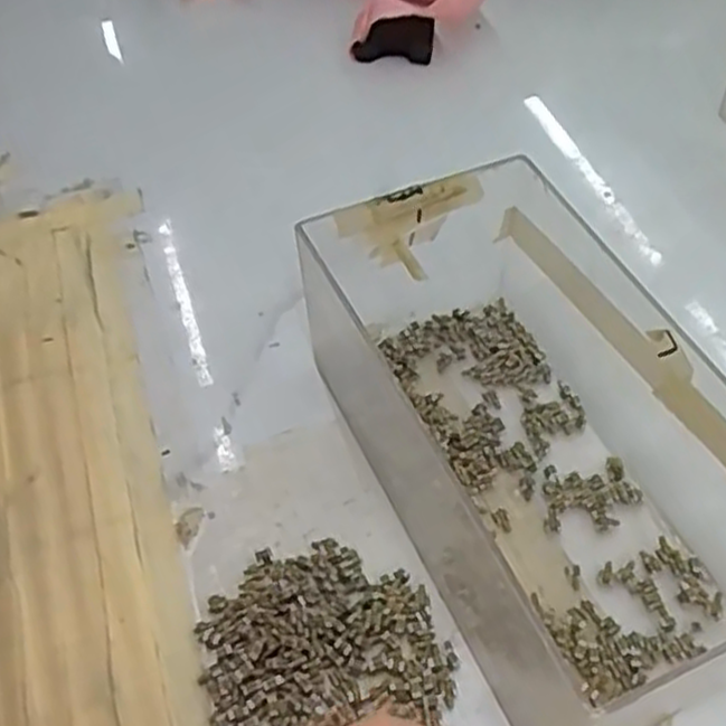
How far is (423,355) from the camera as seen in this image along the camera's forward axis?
1.096ft

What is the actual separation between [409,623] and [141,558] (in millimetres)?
91

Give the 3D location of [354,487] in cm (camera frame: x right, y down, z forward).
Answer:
(-0.3, 4.4, 29.8)

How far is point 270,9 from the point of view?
1.708 ft

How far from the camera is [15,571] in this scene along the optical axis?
27.3cm

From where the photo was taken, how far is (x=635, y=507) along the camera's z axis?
289 millimetres

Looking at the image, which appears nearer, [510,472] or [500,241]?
[510,472]

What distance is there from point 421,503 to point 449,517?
0.034ft

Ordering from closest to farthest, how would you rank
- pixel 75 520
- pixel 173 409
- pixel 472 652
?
pixel 472 652, pixel 75 520, pixel 173 409

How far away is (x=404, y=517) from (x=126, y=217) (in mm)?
201

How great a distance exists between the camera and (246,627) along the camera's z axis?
10.38 inches

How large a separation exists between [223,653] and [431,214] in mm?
163

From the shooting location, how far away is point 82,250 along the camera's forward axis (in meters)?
0.38

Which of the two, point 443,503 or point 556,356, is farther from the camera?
point 556,356

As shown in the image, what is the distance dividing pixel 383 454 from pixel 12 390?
0.471 ft

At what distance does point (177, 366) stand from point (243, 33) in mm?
290

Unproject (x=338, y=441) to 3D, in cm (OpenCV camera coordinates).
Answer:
(-0.9, 2.9, 31.1)

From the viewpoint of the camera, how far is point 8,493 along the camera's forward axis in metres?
0.29

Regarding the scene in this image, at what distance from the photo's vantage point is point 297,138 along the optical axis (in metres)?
0.54

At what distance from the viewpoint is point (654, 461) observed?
0.951 ft

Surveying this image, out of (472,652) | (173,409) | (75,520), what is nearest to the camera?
(472,652)

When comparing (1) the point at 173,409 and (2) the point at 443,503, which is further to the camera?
(1) the point at 173,409

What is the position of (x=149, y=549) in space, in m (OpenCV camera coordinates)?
(-0.071, 0.063, 0.283)
